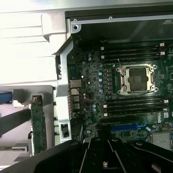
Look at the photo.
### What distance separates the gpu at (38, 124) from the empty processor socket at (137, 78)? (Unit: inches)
10.0 in.

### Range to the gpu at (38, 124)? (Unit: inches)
12.4 in.

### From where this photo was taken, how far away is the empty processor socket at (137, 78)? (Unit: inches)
13.4 in.

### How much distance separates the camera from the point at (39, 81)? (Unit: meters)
0.376 m.

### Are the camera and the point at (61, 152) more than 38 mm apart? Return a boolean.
True

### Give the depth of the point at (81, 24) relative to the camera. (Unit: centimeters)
20.3 cm.

